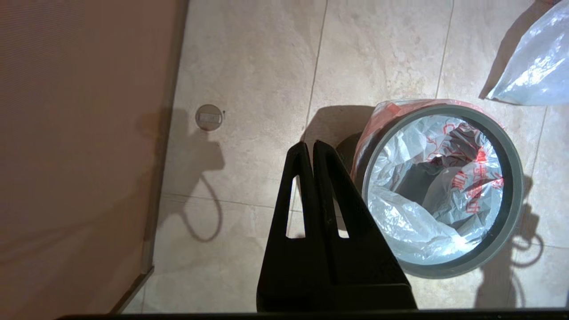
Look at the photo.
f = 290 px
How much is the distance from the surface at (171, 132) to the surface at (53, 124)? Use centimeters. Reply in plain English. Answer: Around 37.4cm, point to point.
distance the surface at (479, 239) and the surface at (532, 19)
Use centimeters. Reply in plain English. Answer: Around 72.6cm, point to point.
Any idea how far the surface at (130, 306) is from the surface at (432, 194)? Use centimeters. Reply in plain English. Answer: Close to 69.1cm.
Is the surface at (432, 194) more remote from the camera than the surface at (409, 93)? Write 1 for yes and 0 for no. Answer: 0
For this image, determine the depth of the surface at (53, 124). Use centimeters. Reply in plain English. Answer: It's roughly 28.0cm from the lens.
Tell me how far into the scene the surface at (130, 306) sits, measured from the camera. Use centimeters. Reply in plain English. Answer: 66.1cm.
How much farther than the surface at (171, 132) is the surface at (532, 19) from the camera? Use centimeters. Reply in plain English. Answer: My estimate is 13.0cm.
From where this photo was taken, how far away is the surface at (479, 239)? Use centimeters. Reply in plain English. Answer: Around 43.4cm.
